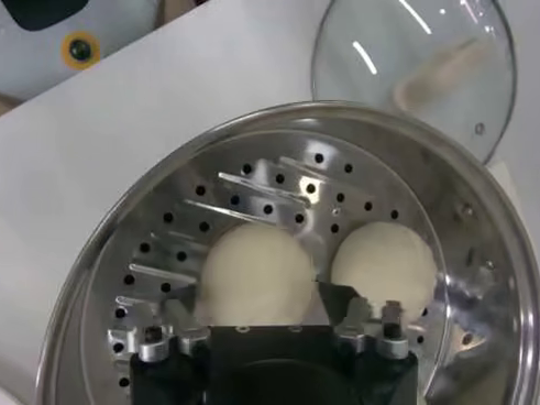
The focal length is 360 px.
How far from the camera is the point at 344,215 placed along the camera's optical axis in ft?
0.90

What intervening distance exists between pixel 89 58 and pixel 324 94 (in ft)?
2.05

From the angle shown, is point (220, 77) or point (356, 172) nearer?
point (356, 172)

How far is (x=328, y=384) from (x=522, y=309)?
18.5 centimetres

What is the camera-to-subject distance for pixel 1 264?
13.08 inches

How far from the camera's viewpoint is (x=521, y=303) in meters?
0.24

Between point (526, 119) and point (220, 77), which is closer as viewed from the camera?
point (220, 77)

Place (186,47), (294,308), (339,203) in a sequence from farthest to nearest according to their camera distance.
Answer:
(186,47)
(339,203)
(294,308)

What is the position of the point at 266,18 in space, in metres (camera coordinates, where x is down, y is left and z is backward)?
(-0.203, 0.004, -0.403)

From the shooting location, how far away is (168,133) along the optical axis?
0.38 metres

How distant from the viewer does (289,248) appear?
0.25 m

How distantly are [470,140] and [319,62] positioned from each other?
0.23 meters

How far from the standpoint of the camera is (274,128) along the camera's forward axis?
0.25 m

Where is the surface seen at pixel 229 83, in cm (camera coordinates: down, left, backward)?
(-12.9, 4.5, -39.2)

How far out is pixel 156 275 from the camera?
234mm

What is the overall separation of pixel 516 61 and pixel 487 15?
2.87 inches

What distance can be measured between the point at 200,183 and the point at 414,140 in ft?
0.45

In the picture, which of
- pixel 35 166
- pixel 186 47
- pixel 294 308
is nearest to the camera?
pixel 294 308

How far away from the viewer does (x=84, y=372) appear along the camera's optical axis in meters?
0.21

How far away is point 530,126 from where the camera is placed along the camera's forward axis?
1.702ft

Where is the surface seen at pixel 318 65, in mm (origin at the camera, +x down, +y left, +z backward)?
(-157, -55, -424)

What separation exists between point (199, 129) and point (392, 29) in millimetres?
266
